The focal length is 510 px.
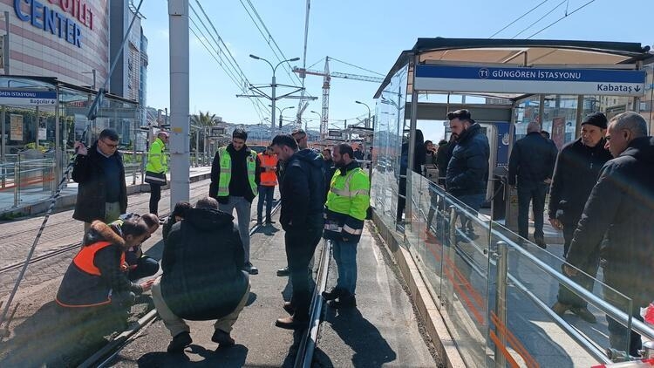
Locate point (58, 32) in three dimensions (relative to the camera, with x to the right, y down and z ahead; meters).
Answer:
(-22.22, -12.54, 42.62)

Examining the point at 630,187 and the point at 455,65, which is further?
the point at 455,65

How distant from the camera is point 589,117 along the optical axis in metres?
4.83

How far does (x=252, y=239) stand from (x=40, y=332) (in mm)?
4895

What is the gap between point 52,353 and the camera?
4055 mm

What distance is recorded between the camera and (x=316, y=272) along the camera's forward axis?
23.4 feet

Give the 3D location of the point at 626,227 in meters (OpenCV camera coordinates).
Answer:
(1.96, 0.28, 3.37)

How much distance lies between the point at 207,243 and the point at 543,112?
26.8ft

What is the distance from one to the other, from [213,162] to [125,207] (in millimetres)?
1198

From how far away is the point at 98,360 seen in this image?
4.06 m

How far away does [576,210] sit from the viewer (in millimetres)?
4949

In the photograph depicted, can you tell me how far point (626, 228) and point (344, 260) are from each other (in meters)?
2.87

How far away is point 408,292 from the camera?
248 inches

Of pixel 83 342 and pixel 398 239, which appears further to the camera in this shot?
pixel 398 239

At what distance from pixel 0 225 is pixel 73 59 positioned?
41380mm

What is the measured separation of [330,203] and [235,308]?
1720 millimetres

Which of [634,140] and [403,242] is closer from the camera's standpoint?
[634,140]

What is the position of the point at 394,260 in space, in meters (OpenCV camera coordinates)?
(1.05, 1.19, 8.02)

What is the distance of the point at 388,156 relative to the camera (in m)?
10.6

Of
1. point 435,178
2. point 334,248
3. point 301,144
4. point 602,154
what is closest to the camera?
point 602,154

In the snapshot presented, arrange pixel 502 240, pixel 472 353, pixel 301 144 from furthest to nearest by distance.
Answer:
pixel 301 144
pixel 472 353
pixel 502 240

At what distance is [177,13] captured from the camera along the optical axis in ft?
21.5

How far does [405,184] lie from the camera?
8.41 metres
